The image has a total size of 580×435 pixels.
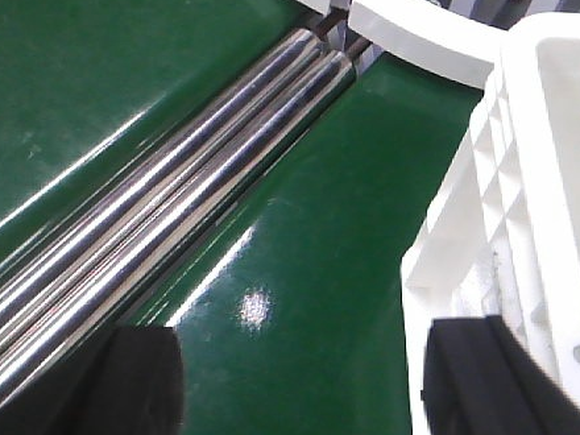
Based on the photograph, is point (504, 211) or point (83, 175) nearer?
point (504, 211)

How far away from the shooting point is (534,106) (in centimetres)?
24.9

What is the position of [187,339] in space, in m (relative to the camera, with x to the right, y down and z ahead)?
(-0.065, 0.078, 0.423)

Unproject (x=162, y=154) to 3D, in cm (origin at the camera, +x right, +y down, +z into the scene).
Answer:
(-9.6, -4.8, 49.8)

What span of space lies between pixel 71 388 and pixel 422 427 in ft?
1.095

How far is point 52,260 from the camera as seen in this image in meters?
0.460

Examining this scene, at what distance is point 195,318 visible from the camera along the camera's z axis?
0.430 metres

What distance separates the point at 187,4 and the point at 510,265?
439 millimetres

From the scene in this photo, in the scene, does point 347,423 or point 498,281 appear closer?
point 498,281

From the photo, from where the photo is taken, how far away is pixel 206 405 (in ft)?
1.317

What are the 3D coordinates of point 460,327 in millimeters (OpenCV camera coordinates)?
(28, 18, 106)

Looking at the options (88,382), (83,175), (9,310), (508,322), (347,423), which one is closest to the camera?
(88,382)

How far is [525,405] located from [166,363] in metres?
0.053

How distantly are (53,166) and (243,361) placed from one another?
0.709ft

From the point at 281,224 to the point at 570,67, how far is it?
0.237 meters

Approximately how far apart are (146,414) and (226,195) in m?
0.399

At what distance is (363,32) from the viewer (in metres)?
0.547

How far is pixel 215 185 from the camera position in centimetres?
48.8

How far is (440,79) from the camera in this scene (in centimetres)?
54.3

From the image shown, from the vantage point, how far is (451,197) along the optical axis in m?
0.340

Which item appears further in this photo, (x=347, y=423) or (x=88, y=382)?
(x=347, y=423)

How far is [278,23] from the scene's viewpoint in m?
0.582

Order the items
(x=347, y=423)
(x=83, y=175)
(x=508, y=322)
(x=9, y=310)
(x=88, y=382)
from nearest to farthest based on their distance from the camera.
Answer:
(x=88, y=382)
(x=508, y=322)
(x=347, y=423)
(x=9, y=310)
(x=83, y=175)
